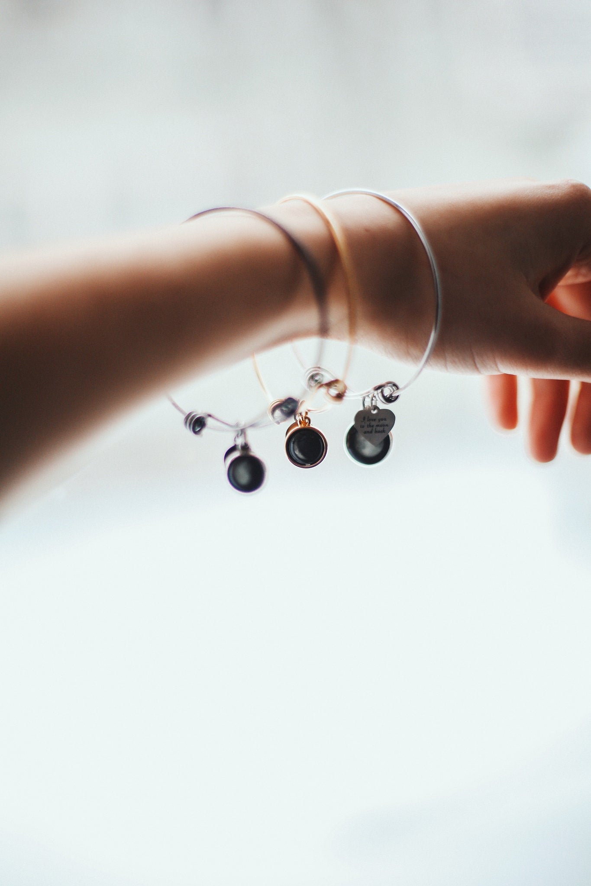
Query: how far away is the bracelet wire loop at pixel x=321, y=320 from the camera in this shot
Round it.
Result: Estimated at 25 cm.
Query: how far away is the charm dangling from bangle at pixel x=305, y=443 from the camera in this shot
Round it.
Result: Estimated at 26 cm.
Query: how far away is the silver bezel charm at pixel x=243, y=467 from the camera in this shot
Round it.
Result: Estimated at 26 cm.
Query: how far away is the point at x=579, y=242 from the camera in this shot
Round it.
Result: Estimated at 28 cm.
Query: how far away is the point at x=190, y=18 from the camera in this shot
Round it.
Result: Estimated at 34 cm.
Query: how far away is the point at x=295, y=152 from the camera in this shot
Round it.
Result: Estimated at 36 cm.
